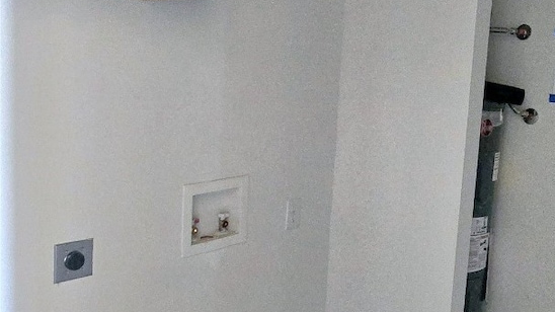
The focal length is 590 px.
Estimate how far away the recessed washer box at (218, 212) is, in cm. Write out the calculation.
Edges: (214, 180), (213, 250)
Real size ≈ 24.9 cm
Apparent size = sqrt((214 - 213)^2 + (250 - 180)^2) = 70 px
Depth = focal length * real size / apparent size = 590 * 24.9 / 70 = 209.9 cm
